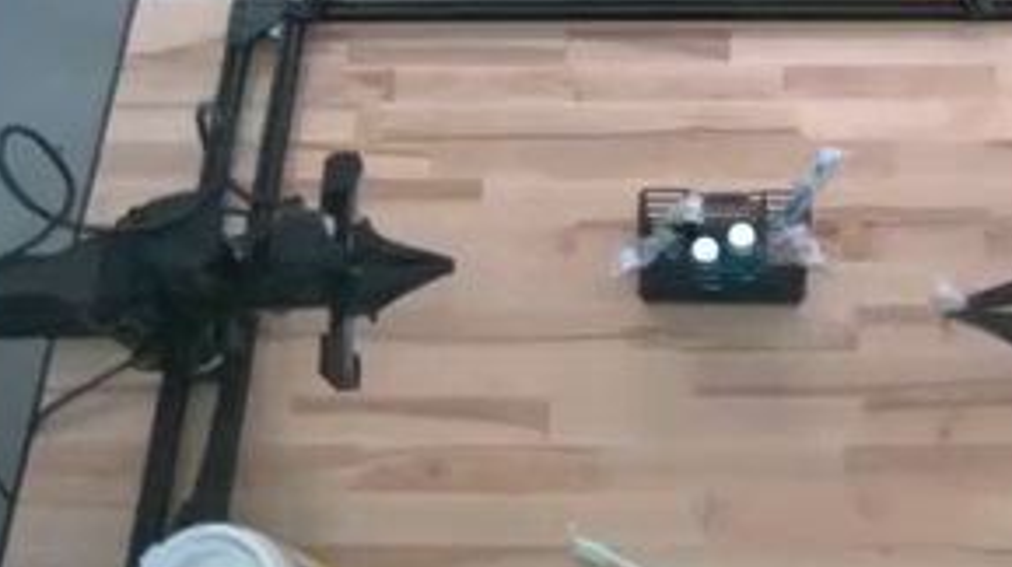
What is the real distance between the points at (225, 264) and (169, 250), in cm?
5.0
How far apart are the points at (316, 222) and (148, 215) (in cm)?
11.4
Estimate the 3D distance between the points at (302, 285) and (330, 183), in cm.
9.1
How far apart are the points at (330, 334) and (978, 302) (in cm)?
47.4
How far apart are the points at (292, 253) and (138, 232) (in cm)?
10.5
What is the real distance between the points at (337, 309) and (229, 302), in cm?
8.4
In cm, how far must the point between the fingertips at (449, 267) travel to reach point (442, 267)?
0.8
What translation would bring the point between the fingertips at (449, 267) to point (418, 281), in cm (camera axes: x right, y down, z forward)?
-2.3, 1.0, -1.1
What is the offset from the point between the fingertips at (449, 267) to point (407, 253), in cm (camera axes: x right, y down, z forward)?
-3.2, -1.2, -0.9
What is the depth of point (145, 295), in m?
0.82
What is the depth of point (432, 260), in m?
0.89
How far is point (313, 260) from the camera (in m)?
0.81
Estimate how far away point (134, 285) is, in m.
0.83
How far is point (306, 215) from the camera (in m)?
0.82
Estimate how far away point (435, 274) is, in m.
0.89
